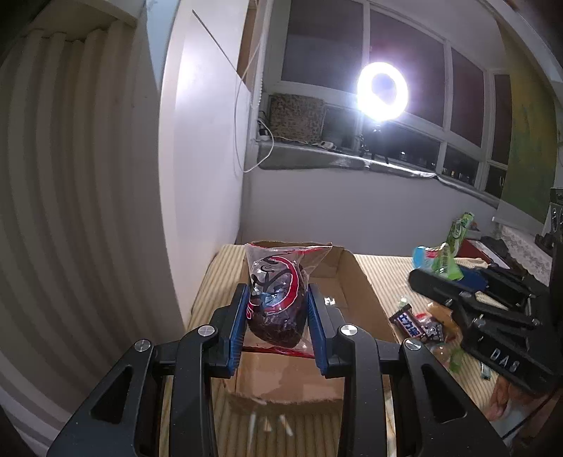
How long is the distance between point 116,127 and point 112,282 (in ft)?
0.58

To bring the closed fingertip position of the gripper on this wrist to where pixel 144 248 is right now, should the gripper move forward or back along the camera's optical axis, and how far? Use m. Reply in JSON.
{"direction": "forward", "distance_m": 0.052}

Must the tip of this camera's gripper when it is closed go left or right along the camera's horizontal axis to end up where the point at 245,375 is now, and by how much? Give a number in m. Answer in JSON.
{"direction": "left", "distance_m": 0.032}

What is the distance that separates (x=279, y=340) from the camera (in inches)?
3.85

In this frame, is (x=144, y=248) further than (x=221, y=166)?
No

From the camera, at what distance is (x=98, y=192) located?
15.5 centimetres

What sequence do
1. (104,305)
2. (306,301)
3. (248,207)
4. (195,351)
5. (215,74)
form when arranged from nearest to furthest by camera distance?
1. (195,351)
2. (306,301)
3. (104,305)
4. (215,74)
5. (248,207)

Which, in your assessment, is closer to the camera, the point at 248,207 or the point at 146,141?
the point at 146,141

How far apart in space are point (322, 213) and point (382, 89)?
2.047 feet

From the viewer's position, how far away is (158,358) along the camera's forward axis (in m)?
0.06

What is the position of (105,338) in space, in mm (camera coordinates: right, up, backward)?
(-250, -152, -213)

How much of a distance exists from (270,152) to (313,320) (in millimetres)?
741

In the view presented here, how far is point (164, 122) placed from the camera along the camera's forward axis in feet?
0.47

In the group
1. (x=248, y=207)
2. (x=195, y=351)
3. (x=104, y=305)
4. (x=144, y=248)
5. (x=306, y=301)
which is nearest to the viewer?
(x=195, y=351)

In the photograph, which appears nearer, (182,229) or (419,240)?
(182,229)

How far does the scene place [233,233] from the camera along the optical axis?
2.244 ft

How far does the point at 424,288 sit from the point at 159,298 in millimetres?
251

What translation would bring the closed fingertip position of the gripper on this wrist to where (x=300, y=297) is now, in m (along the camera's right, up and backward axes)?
(0.012, 0.003, 0.028)

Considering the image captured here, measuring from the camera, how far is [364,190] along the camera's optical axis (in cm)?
81.6

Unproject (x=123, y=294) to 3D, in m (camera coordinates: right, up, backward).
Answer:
(-0.190, -0.075, -0.211)

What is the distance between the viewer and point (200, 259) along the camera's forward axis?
0.33 m

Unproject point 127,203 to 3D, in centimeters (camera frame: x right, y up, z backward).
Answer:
(-13.5, 2.8, -16.2)

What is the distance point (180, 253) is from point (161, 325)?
4.05 inches

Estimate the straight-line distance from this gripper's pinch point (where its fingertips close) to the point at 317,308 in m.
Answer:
0.04

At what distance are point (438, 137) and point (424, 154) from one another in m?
0.24

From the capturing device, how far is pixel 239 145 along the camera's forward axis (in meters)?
0.60

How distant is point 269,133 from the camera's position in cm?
129.2
